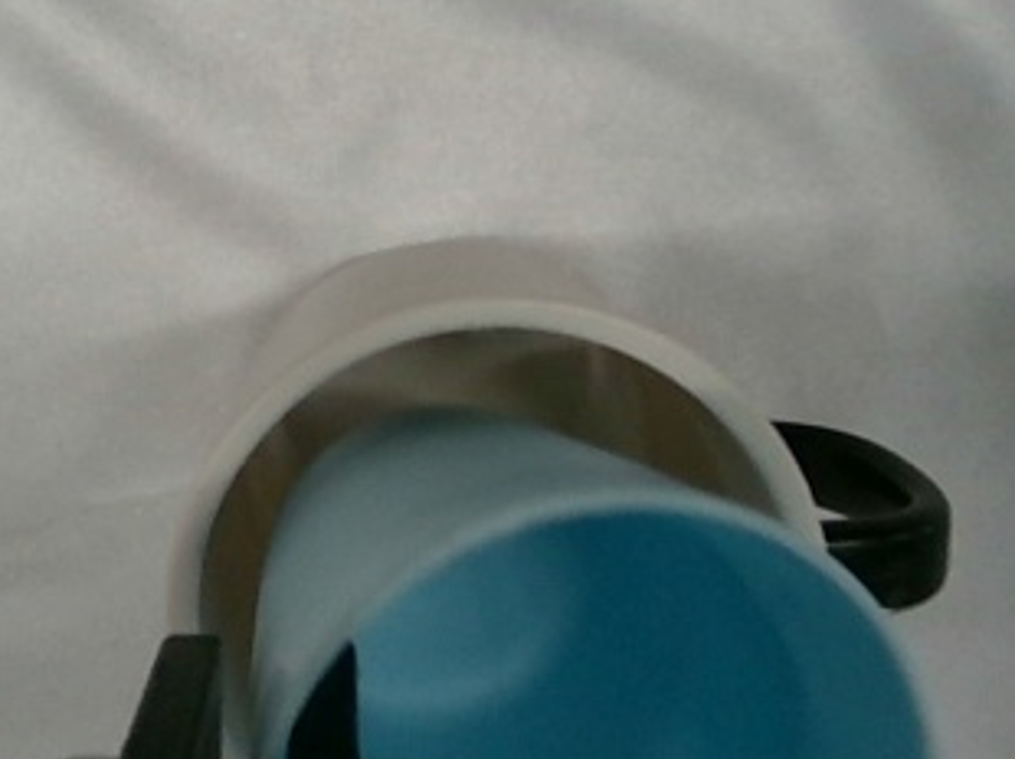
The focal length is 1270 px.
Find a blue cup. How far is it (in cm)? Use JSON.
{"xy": [590, 633], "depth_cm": 20.1}
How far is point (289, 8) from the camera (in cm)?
25.1
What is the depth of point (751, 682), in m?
0.168
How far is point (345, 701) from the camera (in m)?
0.144
